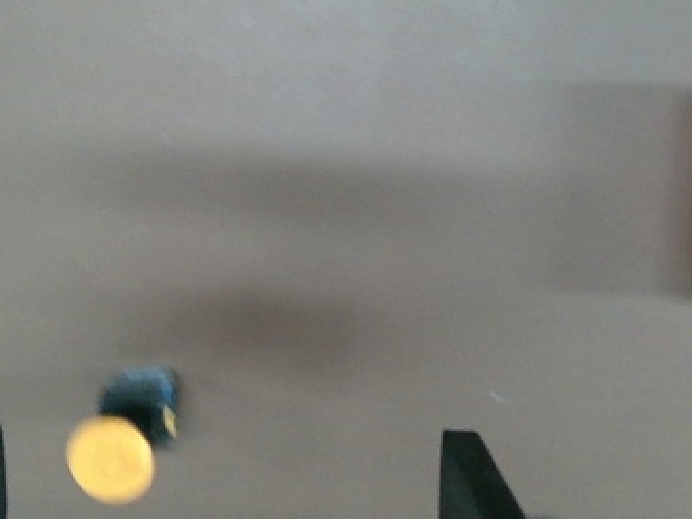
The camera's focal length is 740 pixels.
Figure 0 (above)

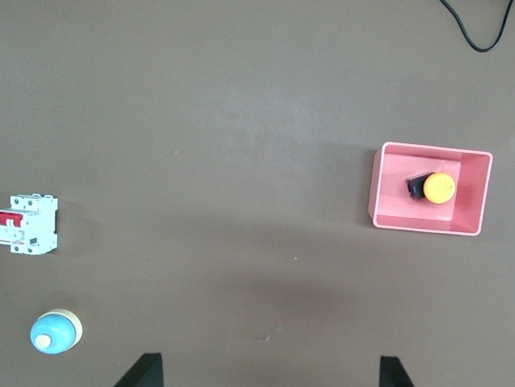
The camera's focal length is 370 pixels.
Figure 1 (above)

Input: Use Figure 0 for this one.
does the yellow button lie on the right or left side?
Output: left
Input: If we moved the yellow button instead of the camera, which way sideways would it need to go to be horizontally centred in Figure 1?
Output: left
